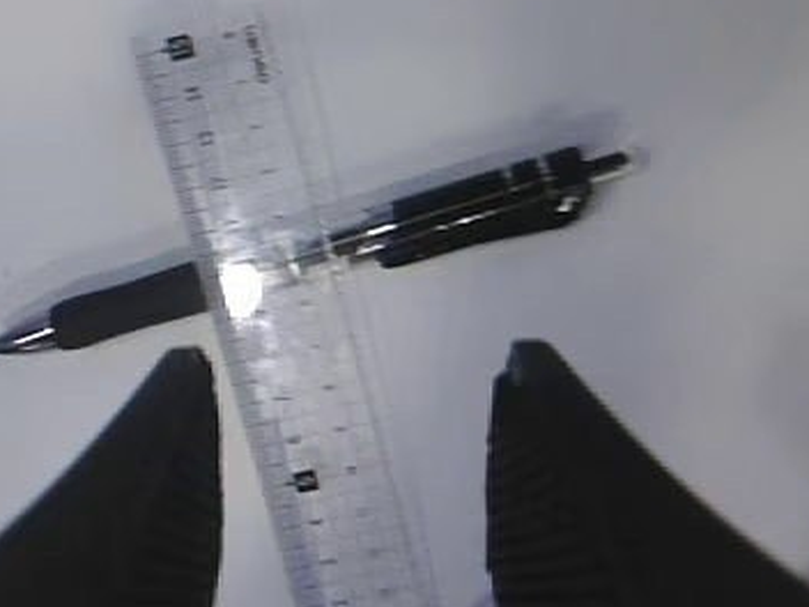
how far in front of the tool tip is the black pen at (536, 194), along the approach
115 mm

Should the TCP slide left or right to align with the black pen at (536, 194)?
Right

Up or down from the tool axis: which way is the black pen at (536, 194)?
Down

